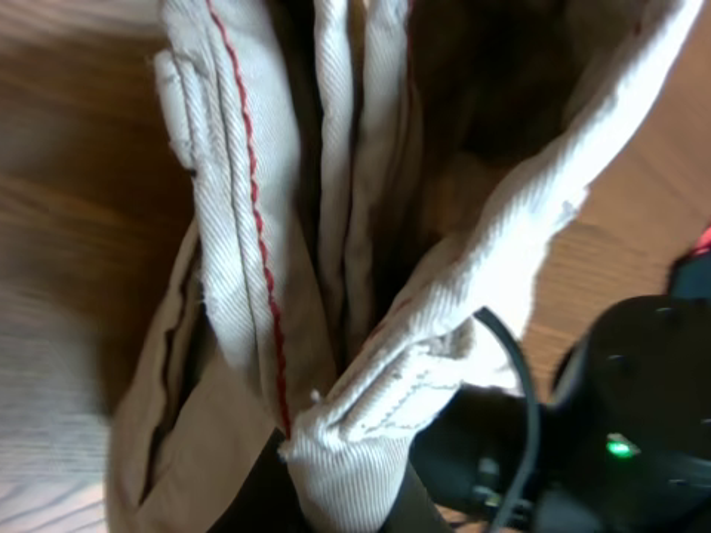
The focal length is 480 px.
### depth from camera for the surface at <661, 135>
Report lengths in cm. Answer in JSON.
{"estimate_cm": 55}

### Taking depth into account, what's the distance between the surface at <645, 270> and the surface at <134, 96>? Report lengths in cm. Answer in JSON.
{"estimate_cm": 59}

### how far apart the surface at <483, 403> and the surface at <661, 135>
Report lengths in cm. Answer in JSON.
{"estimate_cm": 49}

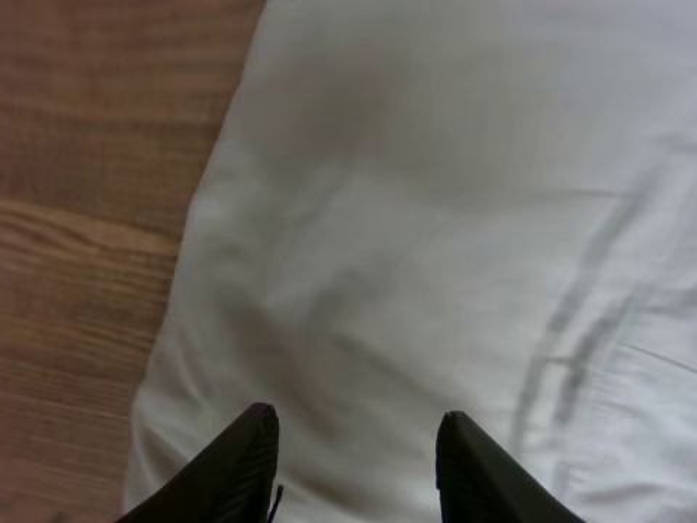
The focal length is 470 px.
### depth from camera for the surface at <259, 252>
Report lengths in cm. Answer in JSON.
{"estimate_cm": 21}

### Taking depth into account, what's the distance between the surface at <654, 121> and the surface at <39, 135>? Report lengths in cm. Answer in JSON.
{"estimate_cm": 26}

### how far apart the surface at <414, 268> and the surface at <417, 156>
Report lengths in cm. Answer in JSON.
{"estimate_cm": 5}

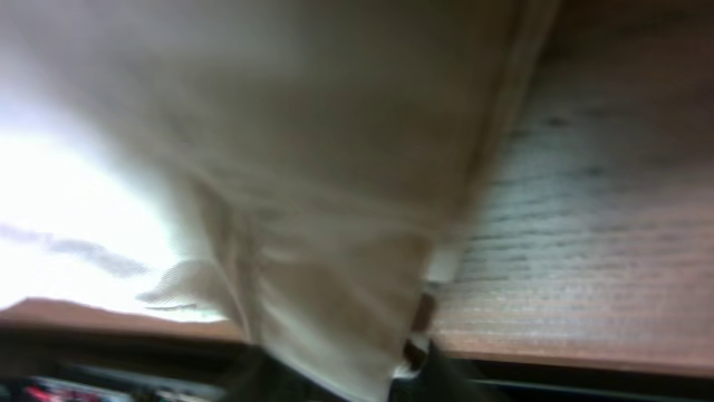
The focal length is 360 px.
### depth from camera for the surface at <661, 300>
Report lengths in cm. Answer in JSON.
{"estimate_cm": 7}

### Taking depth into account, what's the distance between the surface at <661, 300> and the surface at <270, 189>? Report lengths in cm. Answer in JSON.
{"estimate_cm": 7}

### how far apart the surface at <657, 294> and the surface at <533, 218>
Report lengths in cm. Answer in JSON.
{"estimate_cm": 3}

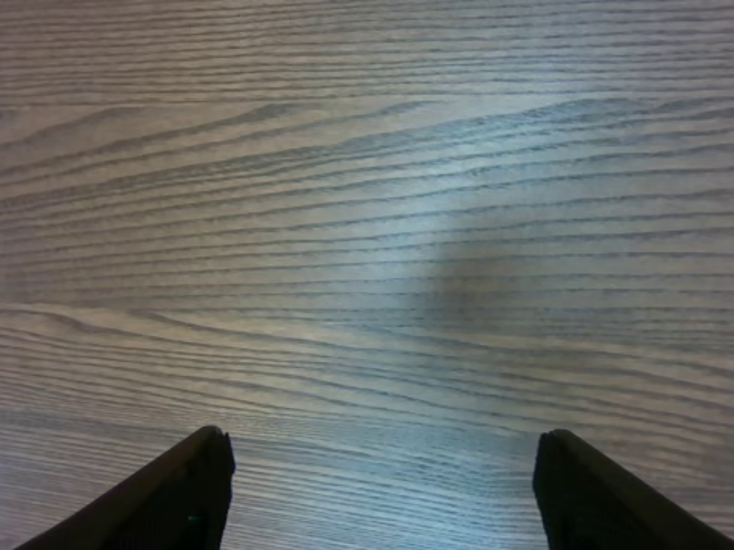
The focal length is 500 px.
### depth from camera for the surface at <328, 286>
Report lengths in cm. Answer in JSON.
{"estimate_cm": 28}

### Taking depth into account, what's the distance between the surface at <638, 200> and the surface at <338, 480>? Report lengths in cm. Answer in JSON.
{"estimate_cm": 22}

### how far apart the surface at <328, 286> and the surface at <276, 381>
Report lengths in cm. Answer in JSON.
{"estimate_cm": 6}

